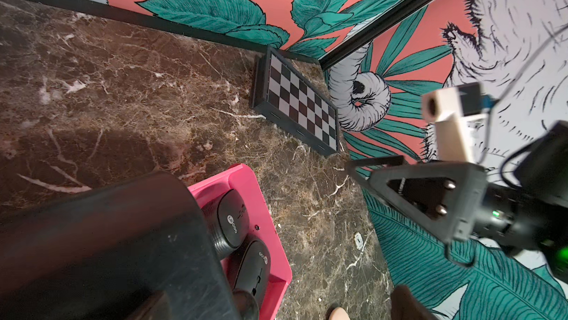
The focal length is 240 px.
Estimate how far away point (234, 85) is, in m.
0.425
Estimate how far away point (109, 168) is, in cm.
26.0
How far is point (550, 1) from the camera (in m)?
0.456
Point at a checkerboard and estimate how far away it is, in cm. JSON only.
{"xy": [288, 100], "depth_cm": 47.0}
